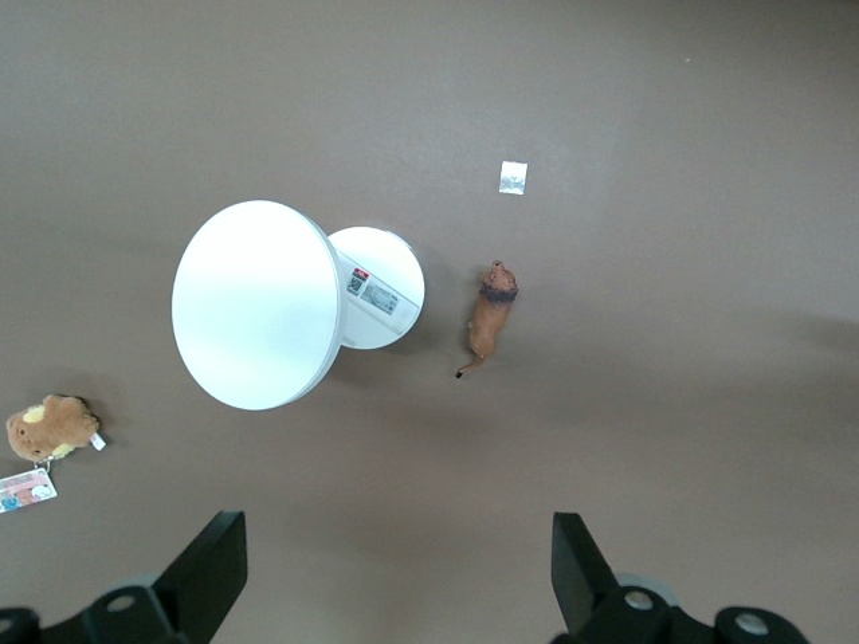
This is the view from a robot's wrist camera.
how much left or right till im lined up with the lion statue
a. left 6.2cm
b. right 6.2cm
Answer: b. right 6.2cm
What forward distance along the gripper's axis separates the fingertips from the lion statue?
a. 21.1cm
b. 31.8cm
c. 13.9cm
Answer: b. 31.8cm
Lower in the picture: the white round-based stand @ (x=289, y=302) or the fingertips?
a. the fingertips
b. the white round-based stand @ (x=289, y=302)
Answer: a. the fingertips
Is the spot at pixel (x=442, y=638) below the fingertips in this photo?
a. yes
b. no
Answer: a. yes
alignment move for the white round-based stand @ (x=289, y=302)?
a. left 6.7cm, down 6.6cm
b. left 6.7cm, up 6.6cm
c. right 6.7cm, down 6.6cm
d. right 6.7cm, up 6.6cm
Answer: b. left 6.7cm, up 6.6cm
